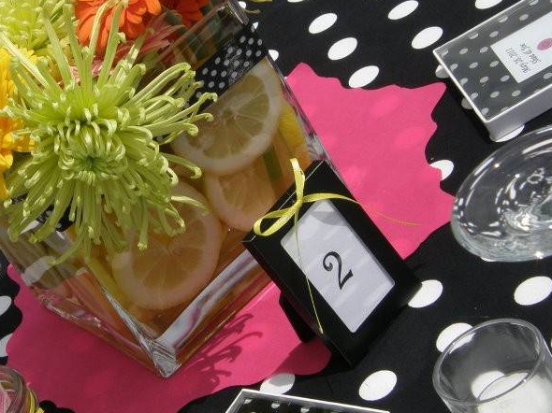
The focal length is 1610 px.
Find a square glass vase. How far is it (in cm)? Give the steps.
Position in the image: (209, 245)
Edge pixels: (108, 340), (276, 68)
Size in pixels = sqrt((276 - 108)^2 + (340 - 68)^2) = 320 px
Physical size ≈ 15.5 cm
Depth = focal length * physical size / size in pixels = 1610 * 15.5 / 320 = 78.0 cm
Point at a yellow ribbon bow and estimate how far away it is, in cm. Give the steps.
Position in the image: (293, 216)
Edge pixels: (295, 158), (319, 332)
Size in pixels = sqrt((319 - 295)^2 + (332 - 158)^2) = 176 px
Physical size ≈ 8.0 cm
Depth = focal length * physical size / size in pixels = 1610 * 8.0 / 176 = 73.2 cm
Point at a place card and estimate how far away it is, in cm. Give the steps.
Position in the image: (335, 268)
Edge pixels: (294, 190), (370, 343)
Size in pixels = sqrt((370 - 294)^2 + (343 - 190)^2) = 171 px
Physical size ≈ 8.0 cm
Depth = focal length * physical size / size in pixels = 1610 * 8.0 / 171 = 75.3 cm
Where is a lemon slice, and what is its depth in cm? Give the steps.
Position in the image: (171, 260)
Edge pixels: (131, 300), (215, 218)
Size in pixels = sqrt((215 - 131)^2 + (300 - 218)^2) = 117 px
Physical size ≈ 5.6 cm
Depth = focal length * physical size / size in pixels = 1610 * 5.6 / 117 = 77.1 cm
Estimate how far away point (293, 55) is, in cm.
95.6
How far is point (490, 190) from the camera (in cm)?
72.3
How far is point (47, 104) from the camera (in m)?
0.687
